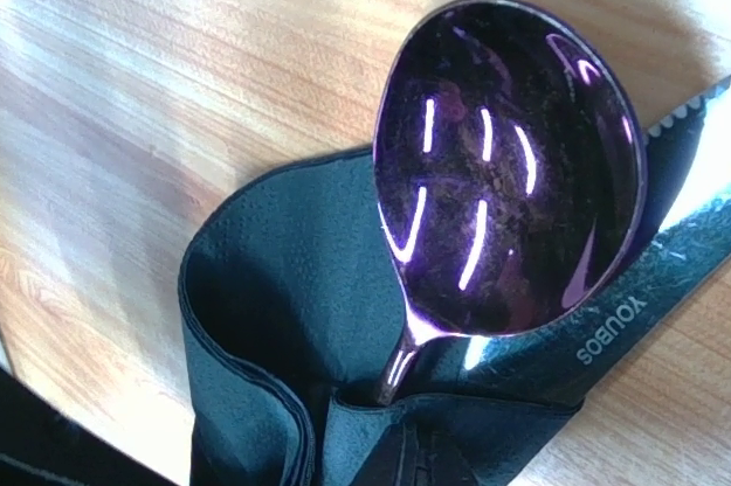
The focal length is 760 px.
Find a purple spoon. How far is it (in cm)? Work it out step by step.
Pixel: (504, 166)
Opposite edges: (498, 0), (522, 332)
Apparent size = sqrt((522 - 498)**2 + (332 - 0)**2) = 333 px
Physical size ~ 4.3 cm
Distance from the camera = focal length * physical size / apparent size = 760 * 4.3 / 333 = 9.8 cm
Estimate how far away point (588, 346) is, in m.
0.12
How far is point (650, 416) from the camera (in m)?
0.12
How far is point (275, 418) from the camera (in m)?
0.17
